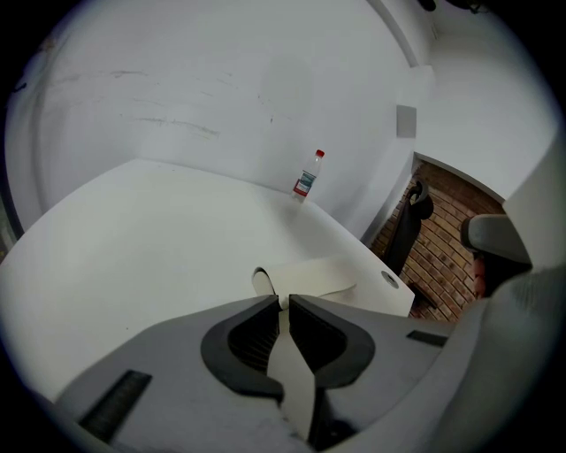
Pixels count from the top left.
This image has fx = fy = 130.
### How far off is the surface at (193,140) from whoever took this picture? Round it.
35 cm

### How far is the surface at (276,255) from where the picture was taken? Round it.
22 cm

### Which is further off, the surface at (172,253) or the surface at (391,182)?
the surface at (391,182)

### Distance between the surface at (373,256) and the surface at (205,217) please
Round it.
51 cm

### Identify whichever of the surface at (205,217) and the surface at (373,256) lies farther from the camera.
the surface at (373,256)

